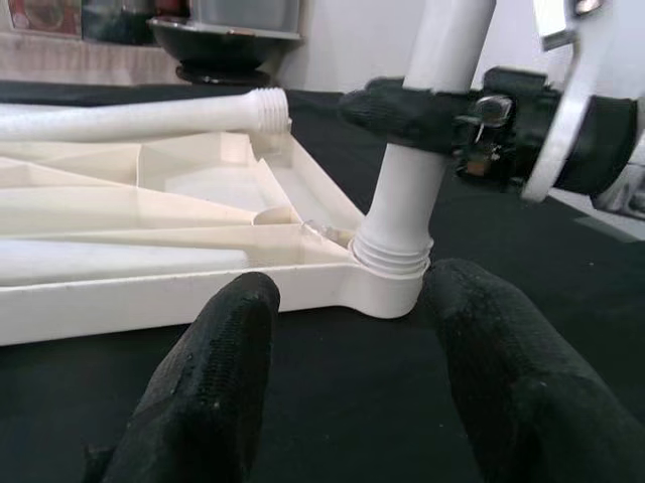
So how far is the spot at pixel column 53, row 394 from the spot at pixel column 441, row 323 in millimetres?
Approx. 200 mm.
Checking: how far is the spot at pixel column 53, row 394 from my camera right now in millimetres?
Approx. 201 mm.
which one is more distant the spot at pixel column 241, row 412 or the spot at pixel column 368, row 263
The spot at pixel column 368, row 263.
Could you estimate how far the spot at pixel column 441, row 323 is from the camera in millimetres?
Approx. 83 mm.
How far does the camera sit from the spot at pixel column 202, row 118 in millimetres?
Approx. 438 mm.
Need depth of the spot at pixel column 84, row 182 from the camera. Give it in millimetres.
Approx. 329 mm.
